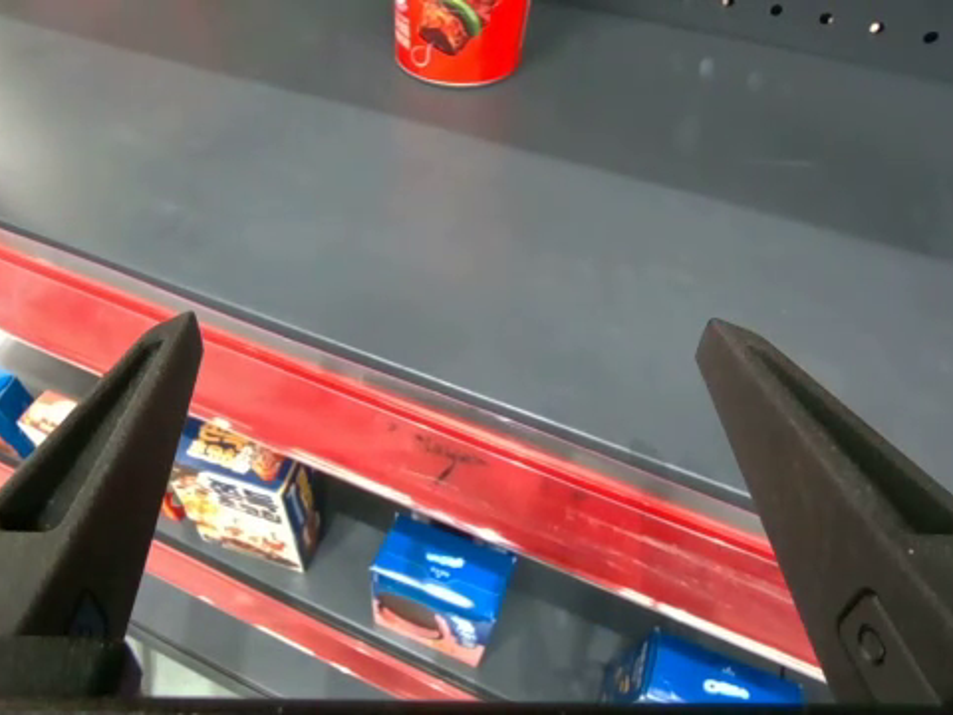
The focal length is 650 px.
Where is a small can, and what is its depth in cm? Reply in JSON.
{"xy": [457, 36], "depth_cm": 29.9}
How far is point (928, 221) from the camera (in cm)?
25.3
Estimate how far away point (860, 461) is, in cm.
8.9
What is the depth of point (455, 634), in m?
0.481
